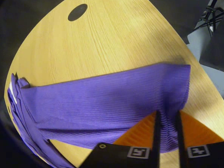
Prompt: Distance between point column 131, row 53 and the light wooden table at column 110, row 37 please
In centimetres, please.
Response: about 4.6 centimetres

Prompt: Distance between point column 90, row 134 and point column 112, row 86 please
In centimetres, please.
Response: about 8.8 centimetres

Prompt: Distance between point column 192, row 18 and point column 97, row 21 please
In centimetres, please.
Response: about 54.0 centimetres

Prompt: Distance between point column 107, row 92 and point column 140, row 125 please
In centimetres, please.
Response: about 6.7 centimetres

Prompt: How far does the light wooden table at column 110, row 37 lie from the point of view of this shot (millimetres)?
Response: about 171 millimetres

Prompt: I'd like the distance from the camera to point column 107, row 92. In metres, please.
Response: about 0.160 metres

